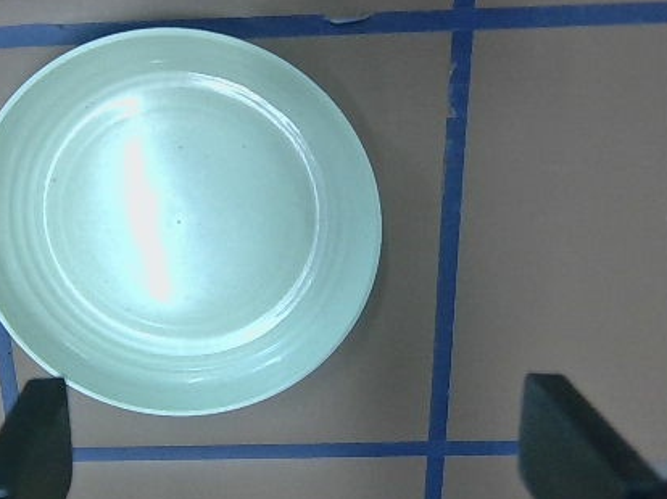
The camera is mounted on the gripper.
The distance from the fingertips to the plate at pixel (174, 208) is 0.22 metres.
